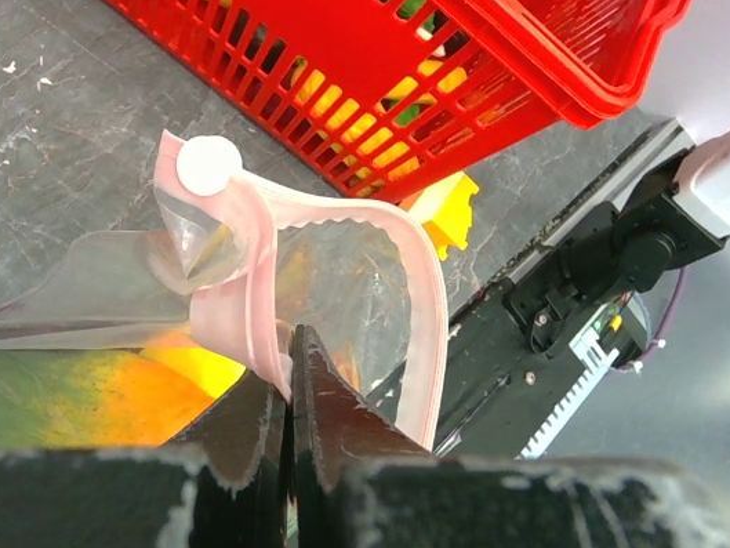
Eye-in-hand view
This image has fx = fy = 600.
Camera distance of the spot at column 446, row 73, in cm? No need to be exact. 34 centimeters.
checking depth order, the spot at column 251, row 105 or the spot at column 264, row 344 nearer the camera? The spot at column 264, row 344.
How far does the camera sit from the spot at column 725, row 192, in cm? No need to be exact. 44 centimeters.
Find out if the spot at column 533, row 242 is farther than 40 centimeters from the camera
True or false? True.
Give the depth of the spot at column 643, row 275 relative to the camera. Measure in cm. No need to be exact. 51 centimeters.
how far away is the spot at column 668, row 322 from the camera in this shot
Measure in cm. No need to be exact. 65 centimeters.
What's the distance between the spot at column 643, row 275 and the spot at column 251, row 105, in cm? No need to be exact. 34 centimeters.
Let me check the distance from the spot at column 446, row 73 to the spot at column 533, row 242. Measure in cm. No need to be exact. 30 centimeters.
